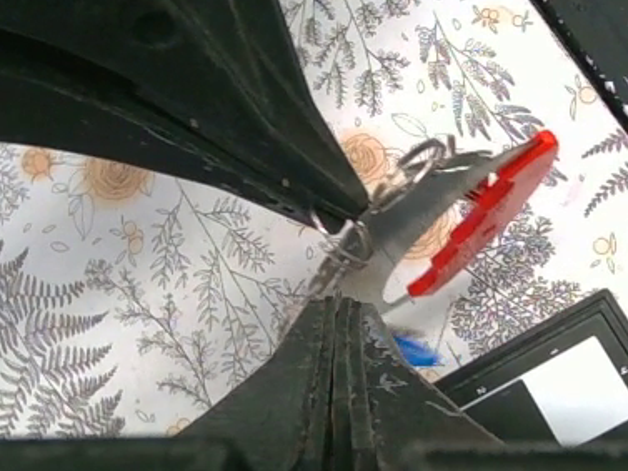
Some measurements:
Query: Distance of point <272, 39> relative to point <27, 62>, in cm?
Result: 7.0 cm
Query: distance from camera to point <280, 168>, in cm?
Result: 16.0 cm
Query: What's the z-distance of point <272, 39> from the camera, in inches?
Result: 6.9 in
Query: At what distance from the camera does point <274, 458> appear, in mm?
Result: 71 mm
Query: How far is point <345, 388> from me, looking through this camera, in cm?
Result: 9.5 cm
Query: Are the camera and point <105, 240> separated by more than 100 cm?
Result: no
